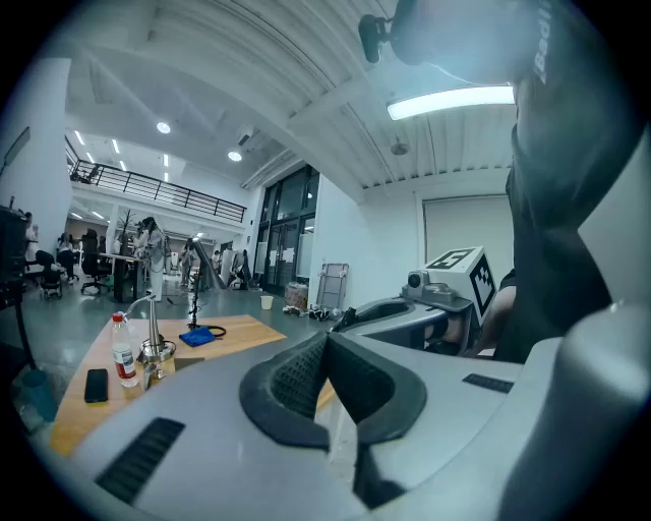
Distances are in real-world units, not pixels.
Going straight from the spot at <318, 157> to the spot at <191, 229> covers 4.79 metres.
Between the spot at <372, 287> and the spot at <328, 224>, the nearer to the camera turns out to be the spot at <372, 287>.
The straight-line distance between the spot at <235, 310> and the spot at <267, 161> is 4.44 metres.
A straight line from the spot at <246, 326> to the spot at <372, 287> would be 2.07 metres long.
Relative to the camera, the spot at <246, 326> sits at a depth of 0.91 metres.
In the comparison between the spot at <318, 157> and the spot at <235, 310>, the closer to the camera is the spot at <318, 157>.
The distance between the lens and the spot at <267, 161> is 4.24 metres.
